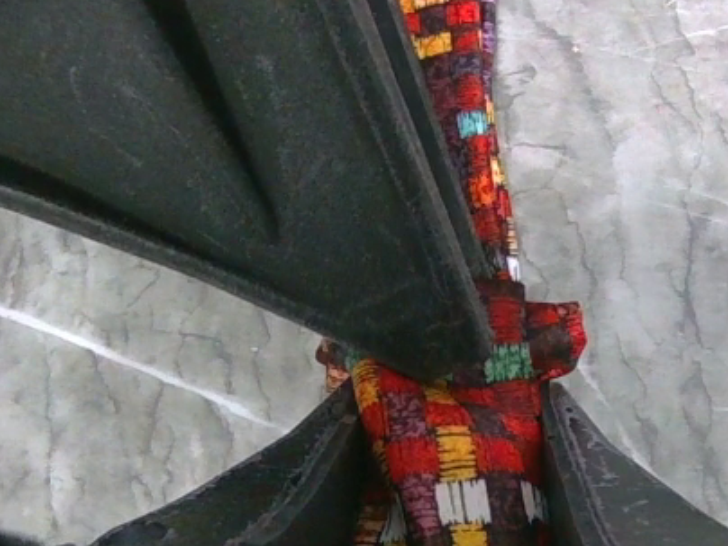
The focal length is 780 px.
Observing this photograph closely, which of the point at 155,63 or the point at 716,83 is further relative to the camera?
the point at 716,83

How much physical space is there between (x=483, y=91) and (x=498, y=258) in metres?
0.04

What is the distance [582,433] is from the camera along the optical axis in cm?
10.7

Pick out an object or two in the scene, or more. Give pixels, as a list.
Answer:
- tie (455,500)

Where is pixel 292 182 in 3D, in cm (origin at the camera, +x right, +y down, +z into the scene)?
(-0.9, -1.2, 11.0)

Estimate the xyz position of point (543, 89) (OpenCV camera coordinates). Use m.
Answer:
(0.040, -0.041, 0.172)

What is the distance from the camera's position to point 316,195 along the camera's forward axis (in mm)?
110

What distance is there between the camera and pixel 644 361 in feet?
0.48

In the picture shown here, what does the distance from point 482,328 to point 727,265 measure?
0.214ft

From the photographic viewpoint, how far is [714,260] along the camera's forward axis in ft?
0.49

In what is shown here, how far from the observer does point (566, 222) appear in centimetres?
16.1

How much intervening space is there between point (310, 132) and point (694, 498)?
96 millimetres

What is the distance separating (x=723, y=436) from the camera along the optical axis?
0.453ft

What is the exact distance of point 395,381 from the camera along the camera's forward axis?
124mm

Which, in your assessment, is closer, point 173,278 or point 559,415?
point 559,415

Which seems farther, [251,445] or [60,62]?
[251,445]

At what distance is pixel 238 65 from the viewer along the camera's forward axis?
105mm

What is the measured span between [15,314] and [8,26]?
100 millimetres
